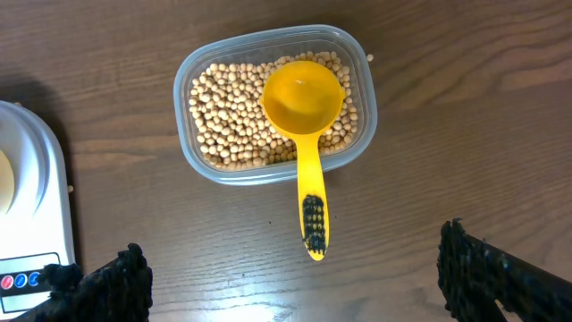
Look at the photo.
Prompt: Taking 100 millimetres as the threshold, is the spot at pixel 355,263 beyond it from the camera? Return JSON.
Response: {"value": true}

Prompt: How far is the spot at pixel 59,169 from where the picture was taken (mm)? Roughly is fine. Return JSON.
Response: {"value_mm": 293}

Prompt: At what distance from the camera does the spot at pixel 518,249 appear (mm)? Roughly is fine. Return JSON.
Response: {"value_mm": 295}

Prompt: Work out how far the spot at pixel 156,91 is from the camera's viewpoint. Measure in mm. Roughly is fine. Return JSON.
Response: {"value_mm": 311}

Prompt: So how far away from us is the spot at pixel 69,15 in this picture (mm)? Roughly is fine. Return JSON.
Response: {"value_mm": 317}

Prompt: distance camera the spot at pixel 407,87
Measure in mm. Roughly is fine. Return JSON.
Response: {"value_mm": 304}

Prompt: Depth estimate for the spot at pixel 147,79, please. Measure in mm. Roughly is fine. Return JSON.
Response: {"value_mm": 311}

